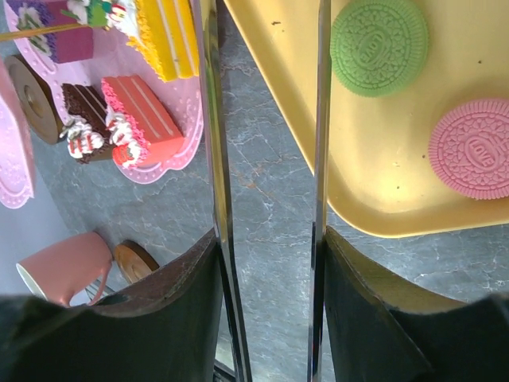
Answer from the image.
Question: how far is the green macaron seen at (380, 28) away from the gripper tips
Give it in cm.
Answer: About 10.0 cm.

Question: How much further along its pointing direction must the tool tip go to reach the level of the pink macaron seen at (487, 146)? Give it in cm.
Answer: Roughly 2.4 cm ahead of the tips.

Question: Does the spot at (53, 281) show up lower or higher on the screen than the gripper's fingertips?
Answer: In the photo, the spot at (53, 281) appears lower than the gripper's fingertips.

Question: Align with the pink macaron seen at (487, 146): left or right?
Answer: Right, that's it.

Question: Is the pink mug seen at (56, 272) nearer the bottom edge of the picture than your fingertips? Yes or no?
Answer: Yes.

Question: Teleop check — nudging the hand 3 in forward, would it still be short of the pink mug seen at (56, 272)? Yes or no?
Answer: yes

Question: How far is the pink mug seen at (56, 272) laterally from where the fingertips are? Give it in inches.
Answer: Roughly 11.7 in left for the pink mug seen at (56, 272).

